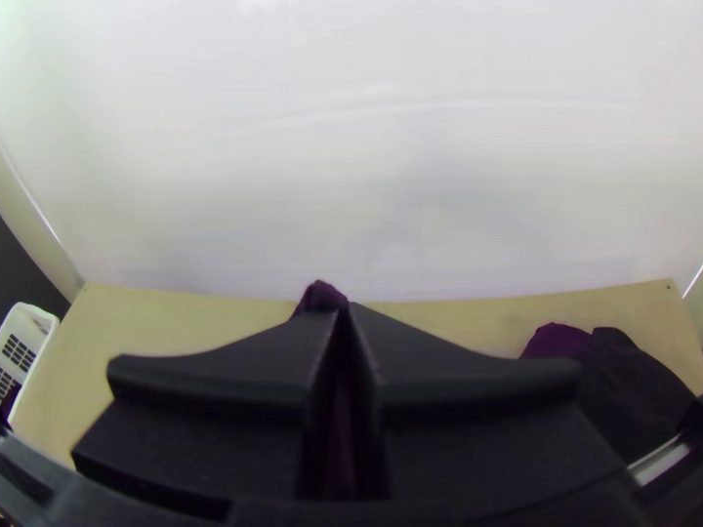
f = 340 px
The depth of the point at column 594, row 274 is 53.1 cm.
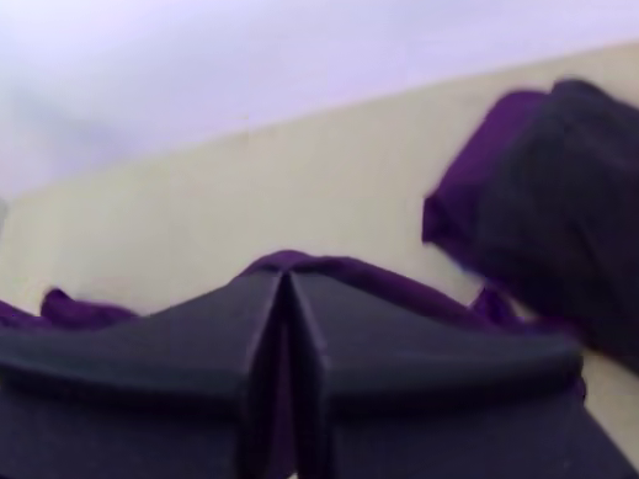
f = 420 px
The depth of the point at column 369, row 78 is 60.7 cm.
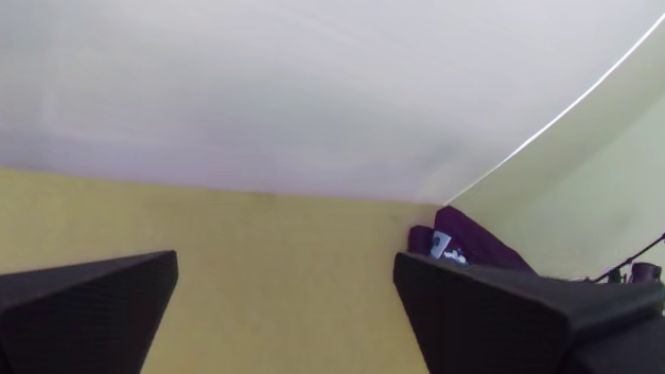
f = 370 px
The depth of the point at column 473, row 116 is 83.5 cm.
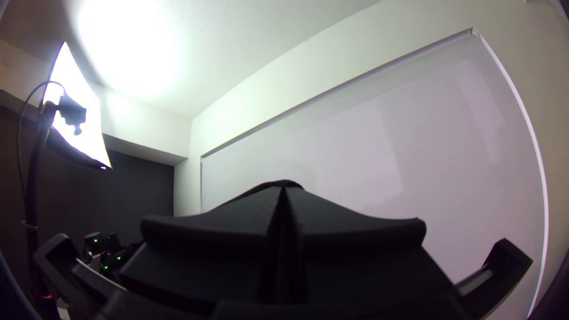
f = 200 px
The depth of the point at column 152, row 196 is 150.3 cm.
